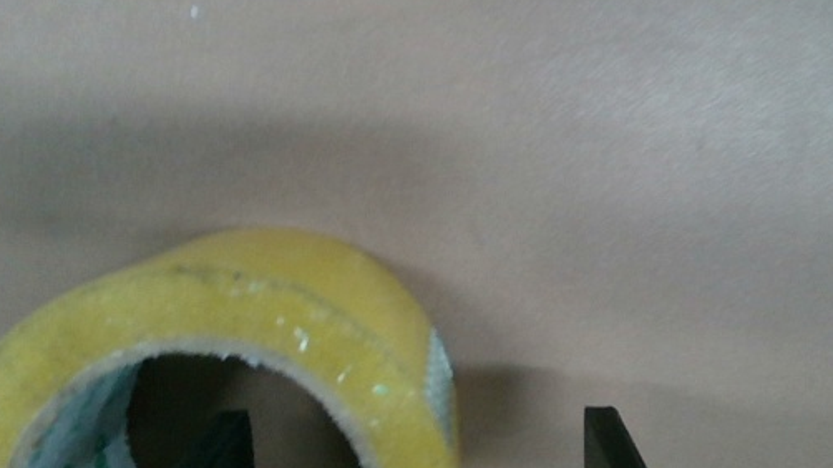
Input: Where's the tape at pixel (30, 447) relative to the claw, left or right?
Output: Easy: left.
